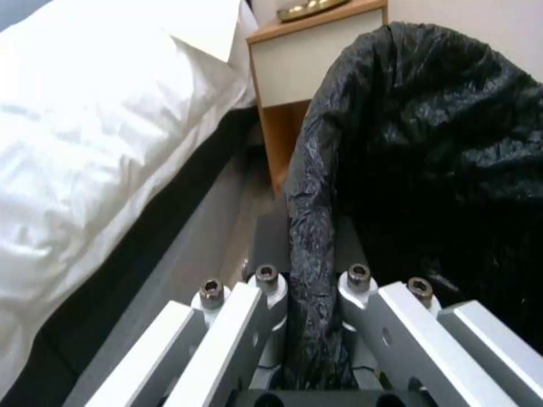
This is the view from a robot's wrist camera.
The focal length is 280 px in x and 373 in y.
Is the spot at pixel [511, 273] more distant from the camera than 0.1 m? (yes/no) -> Yes
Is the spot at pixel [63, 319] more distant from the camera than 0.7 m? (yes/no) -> No
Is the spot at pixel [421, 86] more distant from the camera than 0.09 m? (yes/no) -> Yes
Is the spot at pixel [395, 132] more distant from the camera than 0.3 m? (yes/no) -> No
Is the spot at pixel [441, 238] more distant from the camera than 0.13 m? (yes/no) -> Yes
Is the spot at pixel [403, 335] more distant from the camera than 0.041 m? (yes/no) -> Yes
